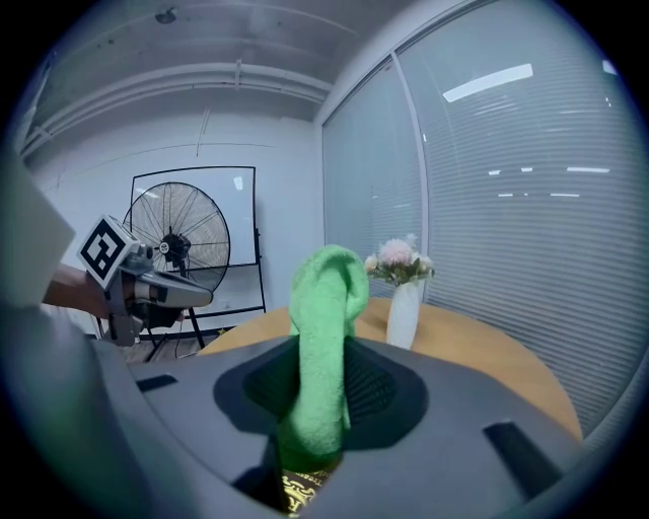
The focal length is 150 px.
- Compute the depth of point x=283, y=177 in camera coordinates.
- 1.55 metres
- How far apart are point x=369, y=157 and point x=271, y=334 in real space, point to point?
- 1.18 metres
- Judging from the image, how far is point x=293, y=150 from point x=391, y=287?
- 1.81 metres
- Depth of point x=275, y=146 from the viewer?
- 1.49 metres
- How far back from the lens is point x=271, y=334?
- 0.46 metres
